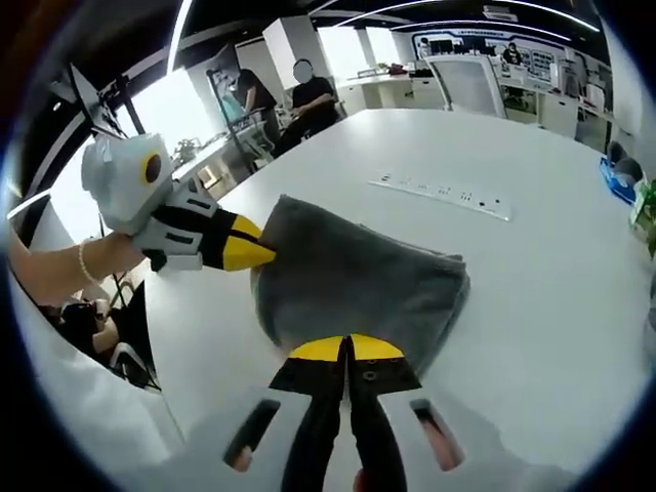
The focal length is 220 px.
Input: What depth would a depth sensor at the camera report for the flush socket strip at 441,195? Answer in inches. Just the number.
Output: 13.5
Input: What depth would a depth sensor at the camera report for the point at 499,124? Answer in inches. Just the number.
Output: 20.2
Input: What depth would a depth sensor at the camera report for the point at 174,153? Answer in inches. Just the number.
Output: 92.3
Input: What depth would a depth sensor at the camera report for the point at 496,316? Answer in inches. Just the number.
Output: 7.0
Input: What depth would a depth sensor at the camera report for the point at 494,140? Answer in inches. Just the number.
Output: 17.3
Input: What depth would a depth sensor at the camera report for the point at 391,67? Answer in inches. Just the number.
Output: 114.9
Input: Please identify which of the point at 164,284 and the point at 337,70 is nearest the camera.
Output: point at 164,284
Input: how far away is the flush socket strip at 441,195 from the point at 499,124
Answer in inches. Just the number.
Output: 20.5
